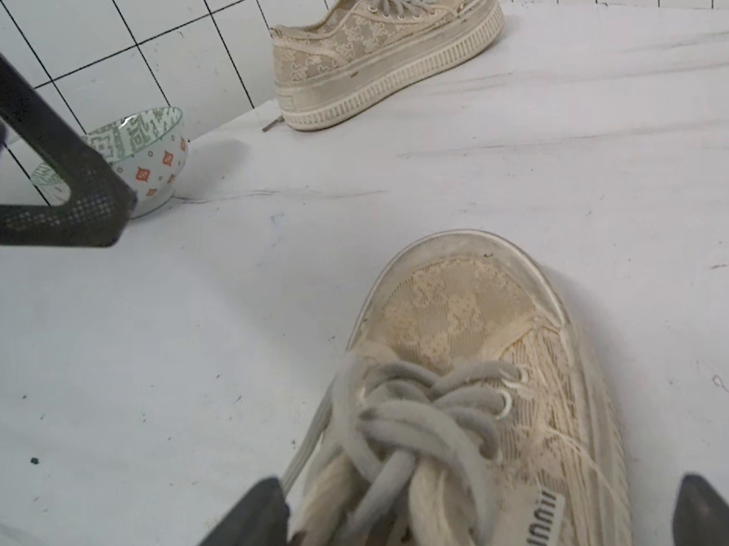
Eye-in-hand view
the surface at (621, 40)–the surface at (497, 59) distance (cm): 12
the surface at (282, 62)–the surface at (335, 512) distance (cm): 43
the surface at (713, 223)–the surface at (78, 186) distance (cm): 26
nearer the camera, the surface at (282, 62) or the surface at (713, 223): surface at (713, 223)
distance from camera to the surface at (335, 512) (cm): 14
range to the surface at (621, 40) (cm): 44
the surface at (233, 280) distance from lens (cm): 37
depth at the surface at (497, 59) (cm): 51
